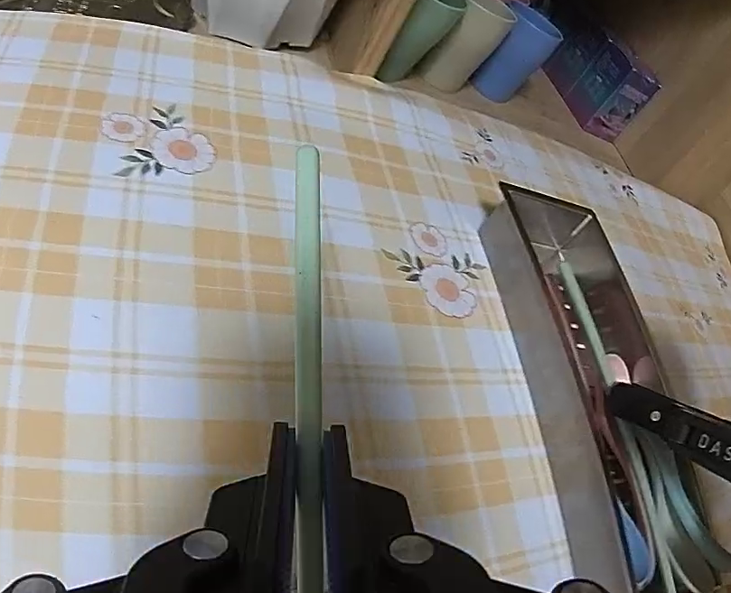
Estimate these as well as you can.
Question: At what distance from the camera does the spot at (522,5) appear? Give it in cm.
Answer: Approximately 53.2 centimetres.

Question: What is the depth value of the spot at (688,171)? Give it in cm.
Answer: Approximately 60.5 centimetres.

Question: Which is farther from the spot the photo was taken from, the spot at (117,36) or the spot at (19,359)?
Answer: The spot at (117,36).

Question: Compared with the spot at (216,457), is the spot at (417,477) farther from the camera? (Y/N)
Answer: Y.

